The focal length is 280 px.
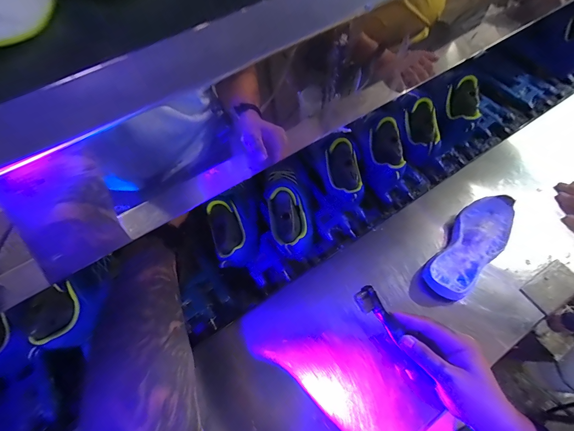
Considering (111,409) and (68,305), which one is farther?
(68,305)

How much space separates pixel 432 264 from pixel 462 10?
2.393 ft

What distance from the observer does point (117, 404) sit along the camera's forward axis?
0.647 ft

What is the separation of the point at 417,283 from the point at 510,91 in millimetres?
527

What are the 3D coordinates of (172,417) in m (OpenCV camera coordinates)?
(-0.087, 0.153, 0.209)

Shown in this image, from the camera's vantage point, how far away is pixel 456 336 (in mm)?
324

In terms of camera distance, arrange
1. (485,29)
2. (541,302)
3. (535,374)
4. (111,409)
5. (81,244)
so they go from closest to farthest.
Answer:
(111,409)
(81,244)
(541,302)
(535,374)
(485,29)

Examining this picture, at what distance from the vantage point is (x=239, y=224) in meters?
0.443

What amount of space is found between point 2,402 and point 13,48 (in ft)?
1.632

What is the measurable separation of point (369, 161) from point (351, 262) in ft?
0.659

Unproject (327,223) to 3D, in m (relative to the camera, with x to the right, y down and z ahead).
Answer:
(0.074, 0.014, 0.501)

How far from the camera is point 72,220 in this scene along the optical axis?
27.1 cm

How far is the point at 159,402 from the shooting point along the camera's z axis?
0.209m

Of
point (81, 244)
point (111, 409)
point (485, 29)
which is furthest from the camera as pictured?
point (485, 29)

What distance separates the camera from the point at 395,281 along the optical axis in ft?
1.396

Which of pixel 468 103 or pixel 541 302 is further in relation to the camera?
pixel 468 103

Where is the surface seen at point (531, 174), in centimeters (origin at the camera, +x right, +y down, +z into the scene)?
(66.0, -11.0, 74.4)

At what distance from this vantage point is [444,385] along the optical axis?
0.301 metres

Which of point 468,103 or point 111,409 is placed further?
point 468,103

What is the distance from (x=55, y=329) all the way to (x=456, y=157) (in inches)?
29.23

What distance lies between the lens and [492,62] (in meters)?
0.676

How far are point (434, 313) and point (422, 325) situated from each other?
8.9 centimetres

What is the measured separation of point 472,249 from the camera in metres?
0.424
